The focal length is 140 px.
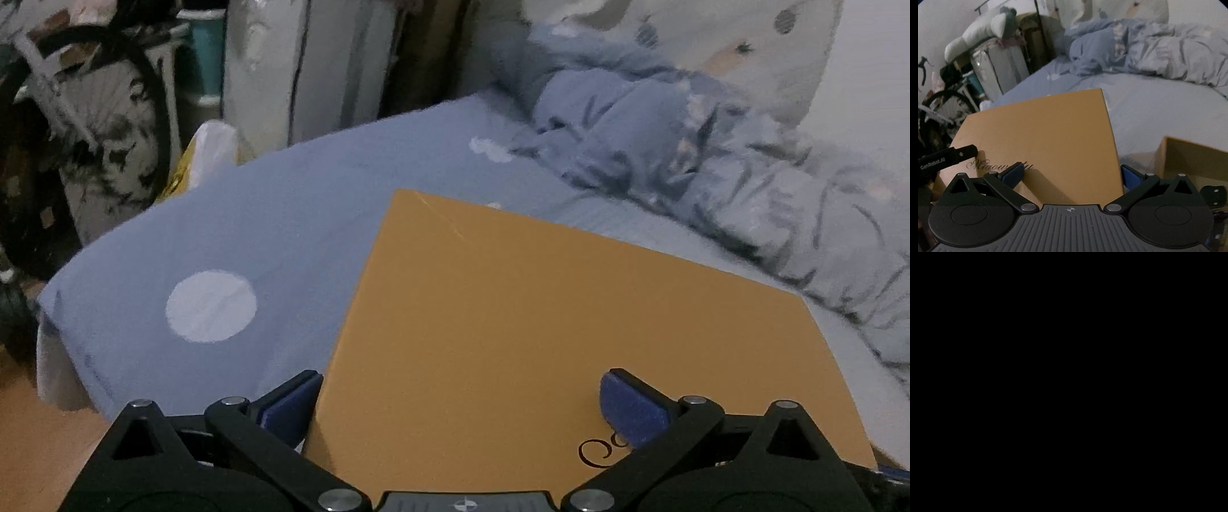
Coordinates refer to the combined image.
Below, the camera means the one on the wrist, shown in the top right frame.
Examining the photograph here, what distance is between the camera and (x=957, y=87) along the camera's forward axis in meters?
1.068

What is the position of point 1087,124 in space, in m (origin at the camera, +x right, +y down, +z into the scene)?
(0.017, -0.006, 0.162)

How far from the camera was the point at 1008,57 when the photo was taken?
95.8 centimetres

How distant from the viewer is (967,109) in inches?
47.09

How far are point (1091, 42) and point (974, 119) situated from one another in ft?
2.468

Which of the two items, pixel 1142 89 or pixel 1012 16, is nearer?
pixel 1142 89

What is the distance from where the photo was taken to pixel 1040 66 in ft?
4.323

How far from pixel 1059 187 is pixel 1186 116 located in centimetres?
53.7

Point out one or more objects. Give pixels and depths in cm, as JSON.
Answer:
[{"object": "lid", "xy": [1049, 135], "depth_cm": 15.9}, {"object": "open orange box", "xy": [1193, 157], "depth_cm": 23.1}, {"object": "crumpled blue duvet", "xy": [1141, 46], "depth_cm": 65.7}]

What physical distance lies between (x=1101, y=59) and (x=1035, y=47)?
80.1 centimetres

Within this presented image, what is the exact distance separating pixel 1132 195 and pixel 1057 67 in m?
0.957

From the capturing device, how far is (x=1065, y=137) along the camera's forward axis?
15.5cm

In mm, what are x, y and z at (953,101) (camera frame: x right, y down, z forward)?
(-1122, -270, 1023)

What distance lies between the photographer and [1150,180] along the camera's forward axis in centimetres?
7.7

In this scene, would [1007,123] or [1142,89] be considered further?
[1142,89]

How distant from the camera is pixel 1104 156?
133 millimetres

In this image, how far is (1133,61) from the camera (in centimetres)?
66.9

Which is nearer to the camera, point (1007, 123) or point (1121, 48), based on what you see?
point (1007, 123)
